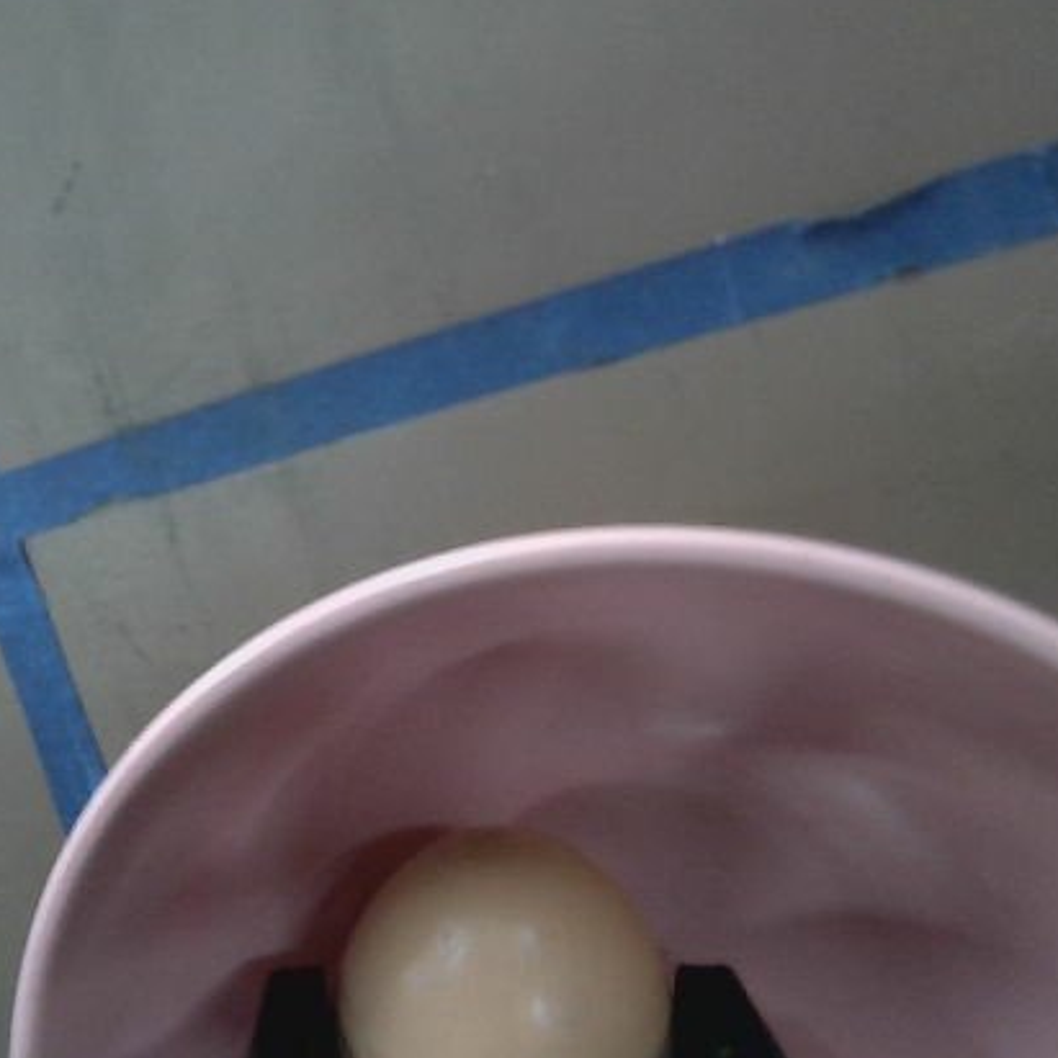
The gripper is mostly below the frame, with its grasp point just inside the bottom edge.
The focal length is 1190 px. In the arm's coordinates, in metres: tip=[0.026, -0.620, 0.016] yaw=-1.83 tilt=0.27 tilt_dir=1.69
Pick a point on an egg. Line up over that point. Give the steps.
Egg: at (503, 979)
Spot straight below the gripper: (495, 1036)
Offset right in the picture ≈ 0.005 m
Offset up in the picture ≈ 0.021 m
Picture right, in the arm's axes = (cos(yaw), sin(yaw)) = (cos(-1.83), sin(-1.83)) = (-0.256, -0.967)
Picture up, in the arm's axes = (-sin(yaw), cos(yaw)) = (0.967, -0.256)
Move = offset right · picture right + offset up · picture up = 0.005 · (-0.256, -0.967) + 0.021 · (0.967, -0.256) = (0.019, -0.010) m
New position = tip + move = (0.026, -0.620) + (0.019, -0.010) = (0.045, -0.630) m
Length of the move = √(0.019² + (-0.010)²) = 0.021 m
Lined up before the move (within 0.02 m)? 0.021 ≥ 0.02, so no
